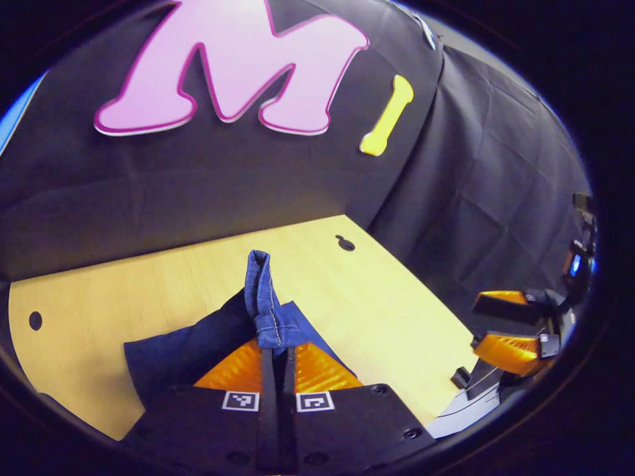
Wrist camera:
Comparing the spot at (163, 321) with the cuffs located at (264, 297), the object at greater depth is the spot at (163, 321).
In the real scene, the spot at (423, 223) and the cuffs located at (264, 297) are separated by 958 mm, point to point.
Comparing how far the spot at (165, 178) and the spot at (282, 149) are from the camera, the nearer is the spot at (165, 178).
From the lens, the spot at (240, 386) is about 68 mm away.
